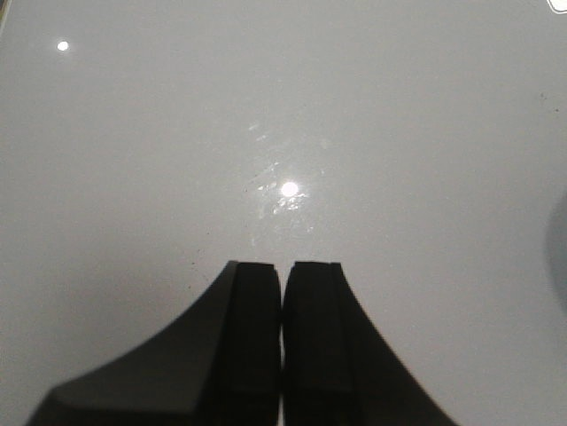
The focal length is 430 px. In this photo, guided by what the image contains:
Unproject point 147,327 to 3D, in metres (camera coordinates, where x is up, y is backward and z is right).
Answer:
(-0.110, -0.359, -0.112)

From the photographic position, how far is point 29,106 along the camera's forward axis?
1.634 ft

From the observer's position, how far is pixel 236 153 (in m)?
0.43

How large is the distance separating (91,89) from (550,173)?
47.1 cm

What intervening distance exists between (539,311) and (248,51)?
37.4 cm

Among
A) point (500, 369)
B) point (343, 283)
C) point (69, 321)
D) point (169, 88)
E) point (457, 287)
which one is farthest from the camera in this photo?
point (169, 88)

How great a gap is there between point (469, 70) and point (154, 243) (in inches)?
13.57

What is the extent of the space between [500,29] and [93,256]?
0.46 meters

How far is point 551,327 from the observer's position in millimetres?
315

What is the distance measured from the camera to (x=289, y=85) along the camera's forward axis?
1.495 ft

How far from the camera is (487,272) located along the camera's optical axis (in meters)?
0.34

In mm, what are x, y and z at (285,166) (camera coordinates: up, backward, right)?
(25, -410, 1)

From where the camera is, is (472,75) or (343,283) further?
(472,75)

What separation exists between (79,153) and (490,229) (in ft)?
1.31

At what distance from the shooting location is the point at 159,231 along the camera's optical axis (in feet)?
1.31

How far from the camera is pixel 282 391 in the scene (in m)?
0.09

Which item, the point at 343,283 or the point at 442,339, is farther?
the point at 442,339

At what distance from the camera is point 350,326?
89 millimetres

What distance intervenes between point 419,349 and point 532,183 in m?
0.17

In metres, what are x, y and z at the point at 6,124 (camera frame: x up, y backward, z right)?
(0.077, -0.490, -0.310)

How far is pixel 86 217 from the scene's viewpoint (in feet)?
1.37

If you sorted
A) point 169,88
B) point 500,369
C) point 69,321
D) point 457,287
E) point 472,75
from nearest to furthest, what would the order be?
point 500,369, point 457,287, point 69,321, point 472,75, point 169,88

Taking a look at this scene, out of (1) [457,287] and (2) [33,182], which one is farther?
(2) [33,182]
